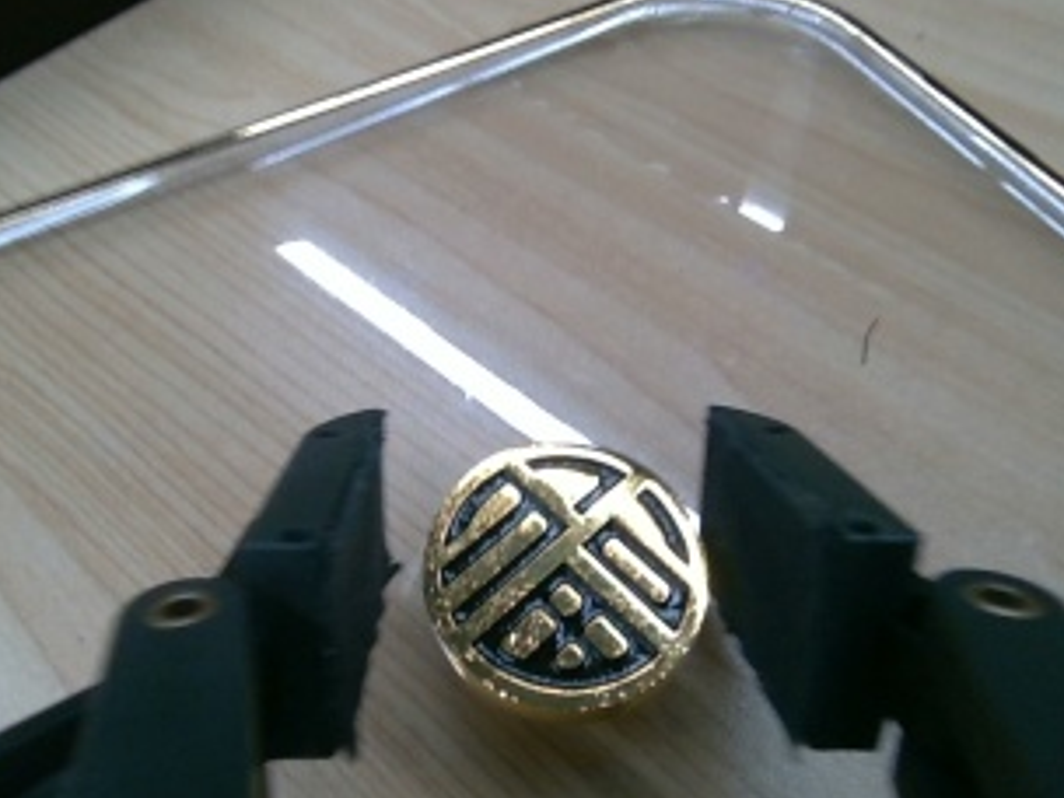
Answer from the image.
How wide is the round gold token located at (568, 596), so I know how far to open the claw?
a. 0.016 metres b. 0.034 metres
b
